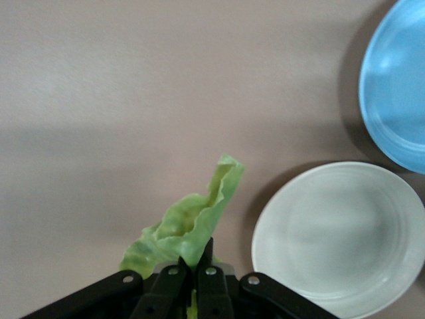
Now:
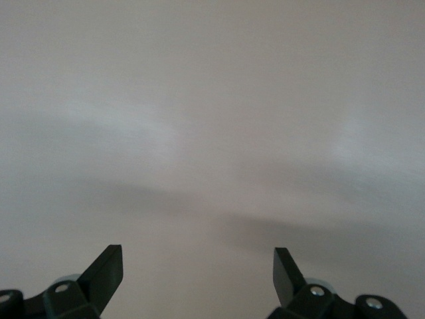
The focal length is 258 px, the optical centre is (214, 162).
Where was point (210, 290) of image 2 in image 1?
[51, 135]
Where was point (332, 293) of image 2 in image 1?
on the gripper
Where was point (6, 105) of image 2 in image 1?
out of view
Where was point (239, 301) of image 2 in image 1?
[85, 139]
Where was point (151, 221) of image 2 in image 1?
out of view
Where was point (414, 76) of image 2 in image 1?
out of view
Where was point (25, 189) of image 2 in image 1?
out of view
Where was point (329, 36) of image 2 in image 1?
out of view
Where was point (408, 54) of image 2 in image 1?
out of view
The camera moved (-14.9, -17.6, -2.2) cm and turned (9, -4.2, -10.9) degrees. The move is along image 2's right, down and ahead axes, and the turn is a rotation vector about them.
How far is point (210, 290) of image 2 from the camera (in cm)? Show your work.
Same point in image 1: (51, 135)
Lens distortion: small
Corrected for the turn = (51, 135) rotated by (-9, 4.2, 10.9) degrees = (82, 149)
Disparity in y = 149 - 290 = -141 px
Pixels from centre = 149 - 162 = -13 px
Depth = (focal length · move down - pixels from centre · move ahead) / disparity = (258 · (-17.6) - (-13) · (-2.2)) / (-141) = (-4540.8 - 28.6) / (-141) = -4569.4 / (-141) = 32.4 cm
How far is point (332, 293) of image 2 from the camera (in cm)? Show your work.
Same point in image 1: it moves with the camera, so can't triangulate
Estimated depth ≈ 10.4 cm
